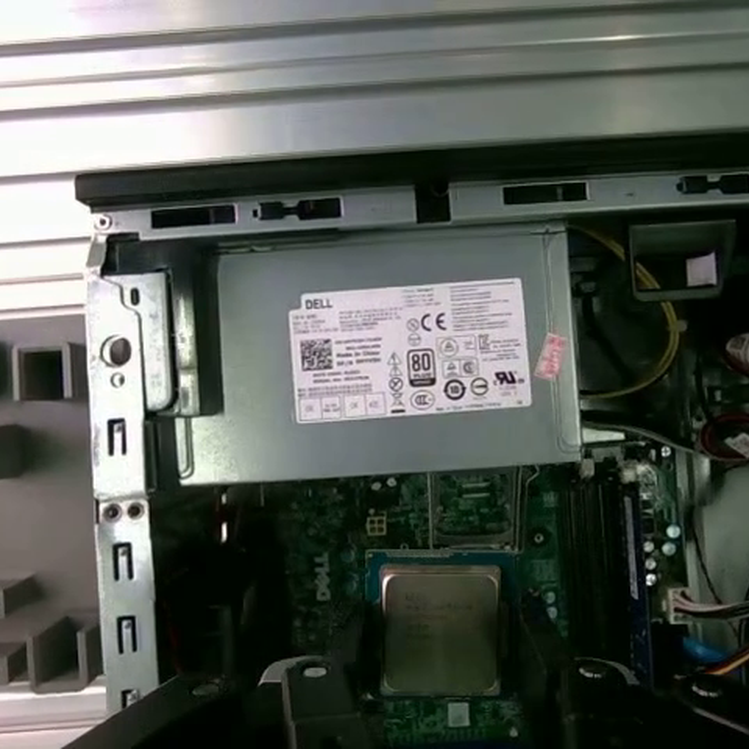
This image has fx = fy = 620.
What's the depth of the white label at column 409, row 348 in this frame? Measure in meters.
0.204 m
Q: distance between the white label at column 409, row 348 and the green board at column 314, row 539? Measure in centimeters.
17.9 cm
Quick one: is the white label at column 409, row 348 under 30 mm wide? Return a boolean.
false
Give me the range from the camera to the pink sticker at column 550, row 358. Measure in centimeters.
20.4 cm
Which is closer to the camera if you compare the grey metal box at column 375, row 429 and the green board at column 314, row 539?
the grey metal box
